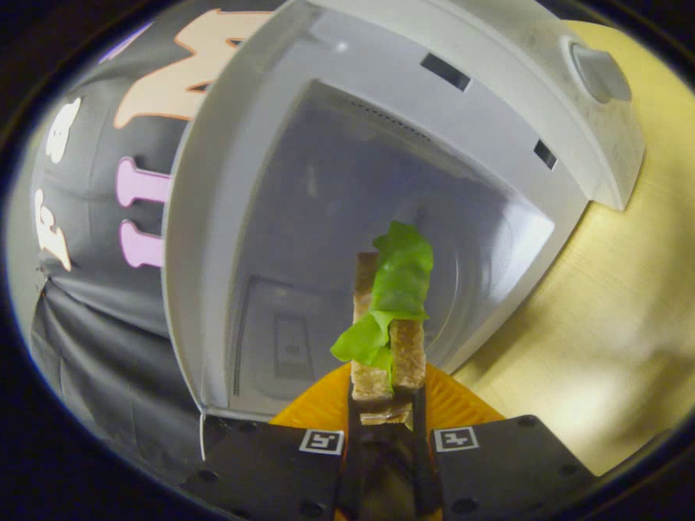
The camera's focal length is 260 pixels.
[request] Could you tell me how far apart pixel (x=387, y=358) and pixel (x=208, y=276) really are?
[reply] 9.3 cm.
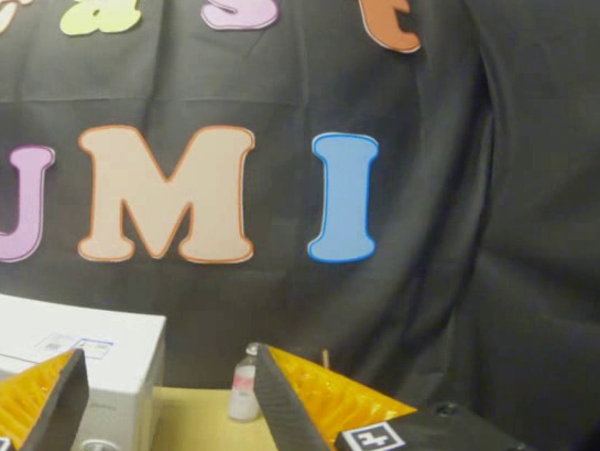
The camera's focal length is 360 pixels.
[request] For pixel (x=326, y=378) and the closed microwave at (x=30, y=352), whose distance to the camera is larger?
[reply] The closed microwave at (x=30, y=352).
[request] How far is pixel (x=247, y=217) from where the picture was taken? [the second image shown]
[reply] 67.5 cm.
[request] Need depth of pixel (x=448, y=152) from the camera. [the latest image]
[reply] 78.8 cm.
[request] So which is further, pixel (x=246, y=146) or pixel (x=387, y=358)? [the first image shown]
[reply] Pixel (x=387, y=358).
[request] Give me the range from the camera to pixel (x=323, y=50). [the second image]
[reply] 73.7 cm.
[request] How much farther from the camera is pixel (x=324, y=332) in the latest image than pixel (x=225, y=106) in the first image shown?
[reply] 65.7 cm.
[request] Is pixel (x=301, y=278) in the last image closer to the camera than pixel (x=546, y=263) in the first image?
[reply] Nope.
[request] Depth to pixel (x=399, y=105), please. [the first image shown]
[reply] 8.8 cm.
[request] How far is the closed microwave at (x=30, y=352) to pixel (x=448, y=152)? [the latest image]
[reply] 90.7 cm.
